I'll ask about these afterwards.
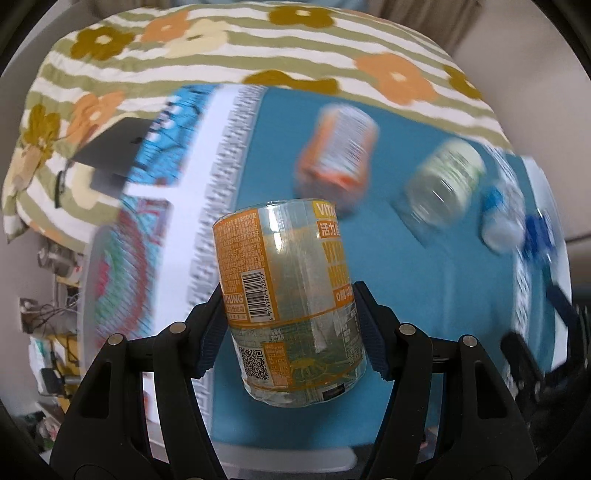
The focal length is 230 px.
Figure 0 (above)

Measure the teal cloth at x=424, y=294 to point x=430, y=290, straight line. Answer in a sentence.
In the real scene, the teal cloth at x=424, y=294 and point x=430, y=290 are separated by 1.0 centimetres, point to point.

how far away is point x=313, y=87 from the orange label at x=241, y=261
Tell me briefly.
Straight-line distance, the orange label at x=241, y=261 to point x=313, y=87: 55.3 centimetres.

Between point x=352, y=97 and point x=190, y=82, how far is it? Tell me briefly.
distance from point x=190, y=82 to point x=352, y=97 is roughly 43.9 centimetres

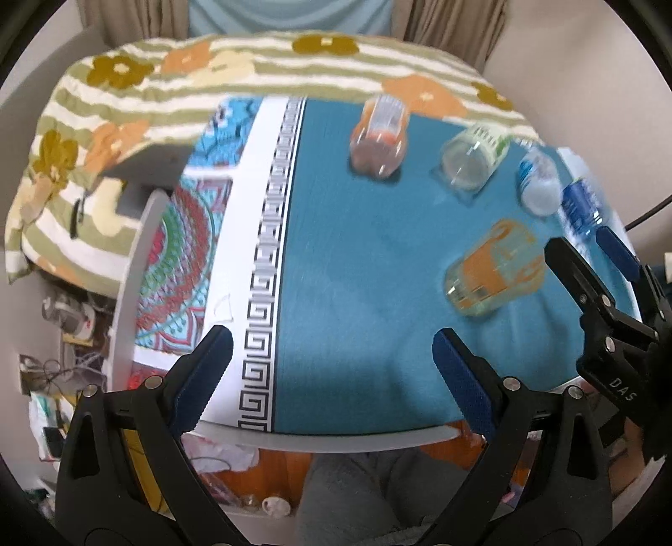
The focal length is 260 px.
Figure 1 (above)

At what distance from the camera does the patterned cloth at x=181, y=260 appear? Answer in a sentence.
From the viewpoint of this photo, the patterned cloth at x=181, y=260 is 20.9 centimetres away.

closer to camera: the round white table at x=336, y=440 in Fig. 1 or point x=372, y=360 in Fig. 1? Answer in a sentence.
Comparing the round white table at x=336, y=440 in Fig. 1 and point x=372, y=360 in Fig. 1, the smaller distance from the camera belongs to the round white table at x=336, y=440 in Fig. 1.

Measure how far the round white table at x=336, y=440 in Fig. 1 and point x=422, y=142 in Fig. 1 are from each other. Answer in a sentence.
The direct distance between the round white table at x=336, y=440 in Fig. 1 and point x=422, y=142 in Fig. 1 works out to 34.7 centimetres.

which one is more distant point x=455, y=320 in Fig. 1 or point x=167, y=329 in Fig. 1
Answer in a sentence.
Between point x=455, y=320 in Fig. 1 and point x=167, y=329 in Fig. 1, the greater distance from the camera belongs to point x=455, y=320 in Fig. 1.

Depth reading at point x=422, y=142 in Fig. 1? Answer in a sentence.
The distance from the camera to point x=422, y=142 in Fig. 1 is 30.9 centimetres.

